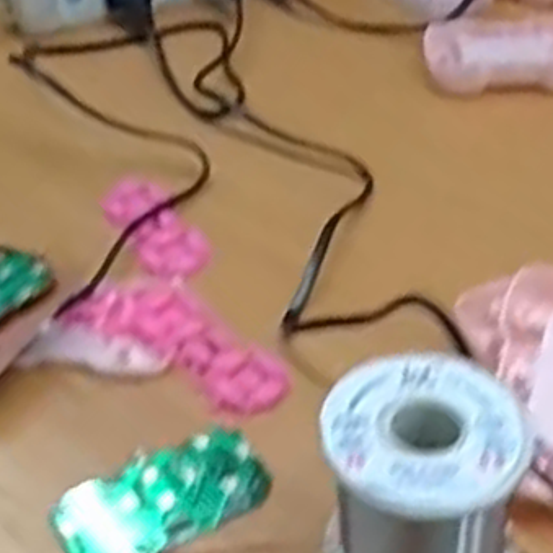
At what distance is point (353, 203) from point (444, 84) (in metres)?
0.12

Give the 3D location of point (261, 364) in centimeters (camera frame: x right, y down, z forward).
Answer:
(-0.6, 3.4, 44.9)

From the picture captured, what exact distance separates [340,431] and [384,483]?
23mm

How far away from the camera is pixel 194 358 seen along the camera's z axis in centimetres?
45.3

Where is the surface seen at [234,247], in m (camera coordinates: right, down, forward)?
(-0.019, -0.013, 0.505)

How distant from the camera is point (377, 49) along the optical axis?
2.094 feet

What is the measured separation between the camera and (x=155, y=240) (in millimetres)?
517

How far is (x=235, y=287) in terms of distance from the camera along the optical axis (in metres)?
0.48

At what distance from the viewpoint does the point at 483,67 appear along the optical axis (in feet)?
1.99

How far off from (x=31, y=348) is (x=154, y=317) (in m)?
0.05

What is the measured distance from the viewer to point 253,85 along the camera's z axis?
0.61 m

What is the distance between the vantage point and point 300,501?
1.304 ft

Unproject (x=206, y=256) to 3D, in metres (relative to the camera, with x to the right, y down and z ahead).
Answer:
(-0.031, -0.009, 0.507)

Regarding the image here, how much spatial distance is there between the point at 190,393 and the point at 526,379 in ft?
0.41

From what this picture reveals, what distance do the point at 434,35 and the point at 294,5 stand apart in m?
0.11

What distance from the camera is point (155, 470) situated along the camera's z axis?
1.342ft

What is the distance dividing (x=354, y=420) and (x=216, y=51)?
14.08 inches

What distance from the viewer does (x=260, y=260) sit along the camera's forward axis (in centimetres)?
49.3

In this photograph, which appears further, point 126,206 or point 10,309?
point 126,206
